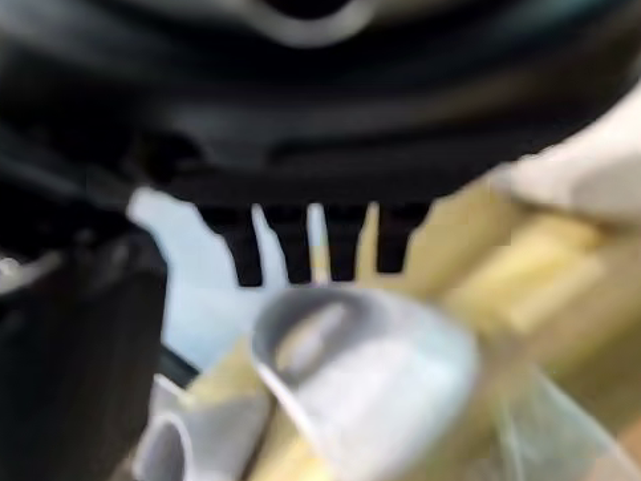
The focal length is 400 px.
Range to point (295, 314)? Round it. About 22 centimetres
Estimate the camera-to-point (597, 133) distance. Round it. About 14 centimetres
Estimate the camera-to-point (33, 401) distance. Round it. About 7 centimetres
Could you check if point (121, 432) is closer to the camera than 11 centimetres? Yes
